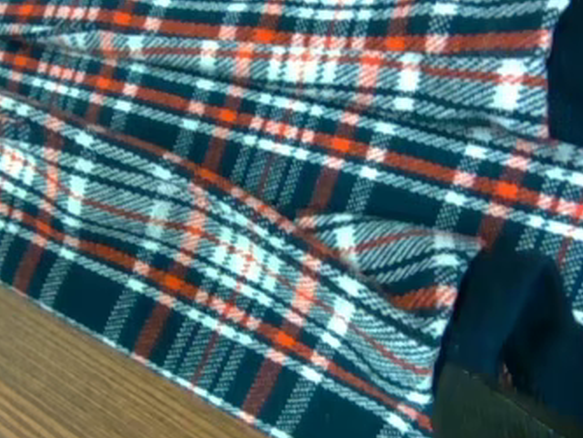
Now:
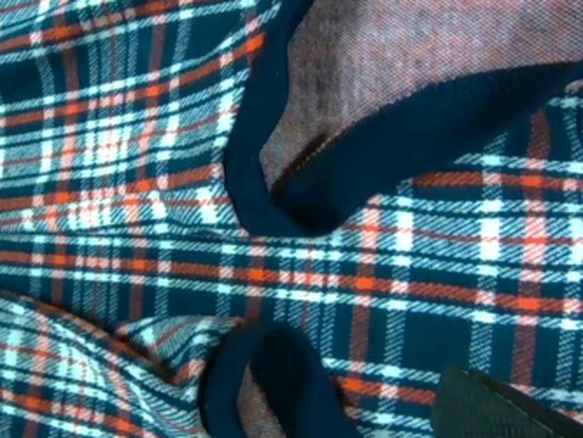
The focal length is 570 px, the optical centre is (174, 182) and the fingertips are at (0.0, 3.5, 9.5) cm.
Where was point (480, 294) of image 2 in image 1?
out of view
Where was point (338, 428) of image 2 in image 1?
out of view
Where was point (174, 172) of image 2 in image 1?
[461, 33]
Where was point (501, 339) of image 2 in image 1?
out of view
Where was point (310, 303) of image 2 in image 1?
[574, 241]
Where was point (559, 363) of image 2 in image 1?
out of view
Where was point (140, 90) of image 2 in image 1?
out of view
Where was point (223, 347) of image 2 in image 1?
[472, 275]
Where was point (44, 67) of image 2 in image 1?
out of view
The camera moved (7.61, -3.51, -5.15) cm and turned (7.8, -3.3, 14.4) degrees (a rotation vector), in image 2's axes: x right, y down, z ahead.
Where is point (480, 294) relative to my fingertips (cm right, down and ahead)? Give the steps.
In image 1: out of view, so can't triangulate
Depth by eye ≈ 17.7 cm
Right of the camera = (x - centre x) · depth / focal length = (480 - 174) · 17.7 / 570 = 9.5 cm
Down from the camera = (y - centre y) · depth / focal length = (294 - 182) · 17.7 / 570 = 3.5 cm
Offset = (right, down, depth) - fingertips = (9.5, 3.5, 17.7) - (0.0, 3.5, 9.5) = (9.5, 0.0, 8.2) cm
Would closing now pinch that exact spot? no
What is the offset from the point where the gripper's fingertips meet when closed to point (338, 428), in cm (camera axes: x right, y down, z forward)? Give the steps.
In image 1: out of view, so can't triangulate
Depth by eye ≈ 18.7 cm
Right of the camera = (x - centre x) · depth / focal length = (338 - 174) · 18.7 / 570 = 5.4 cm
Down from the camera = (y - centre y) · depth / focal length = (428 - 182) · 18.7 / 570 = 8.1 cm
Offset = (right, down, depth) - fingertips = (5.4, 8.1, 18.7) - (0.0, 3.5, 9.5) = (5.4, 4.6, 9.2) cm
Would closing now pinch that exact spot? no
